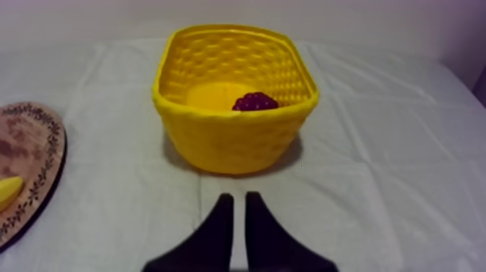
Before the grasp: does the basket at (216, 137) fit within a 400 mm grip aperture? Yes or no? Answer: yes
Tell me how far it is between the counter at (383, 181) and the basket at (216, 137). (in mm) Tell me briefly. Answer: About 238 mm.
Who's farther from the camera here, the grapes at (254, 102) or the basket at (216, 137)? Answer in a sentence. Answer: The farther one is the grapes.
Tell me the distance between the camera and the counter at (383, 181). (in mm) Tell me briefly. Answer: About 355 mm from the camera.
